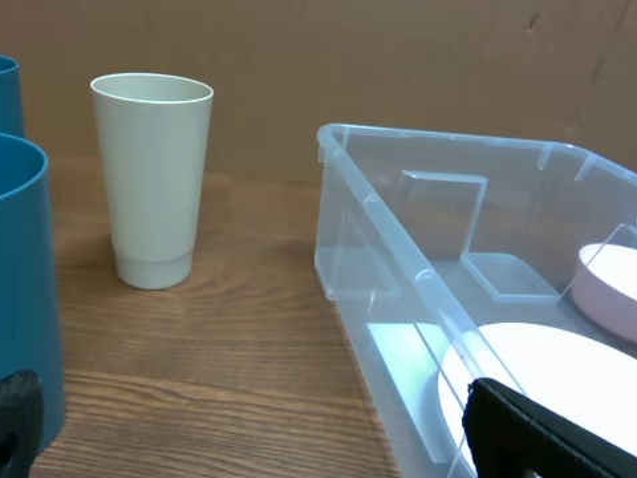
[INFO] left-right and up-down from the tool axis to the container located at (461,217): Right by 21 centimetres, down by 10 centimetres
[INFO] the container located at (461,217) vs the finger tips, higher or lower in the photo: Higher
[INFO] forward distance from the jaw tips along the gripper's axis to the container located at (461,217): 34 centimetres
